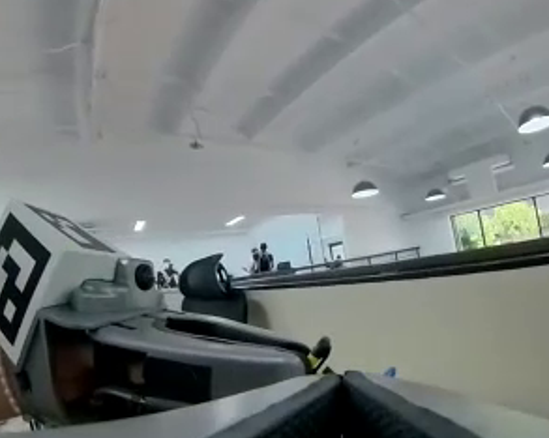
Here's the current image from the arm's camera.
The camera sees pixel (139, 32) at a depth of 2.71m.
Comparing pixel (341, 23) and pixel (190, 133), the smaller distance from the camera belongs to pixel (341, 23).
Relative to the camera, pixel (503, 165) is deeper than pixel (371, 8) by 2.02m.
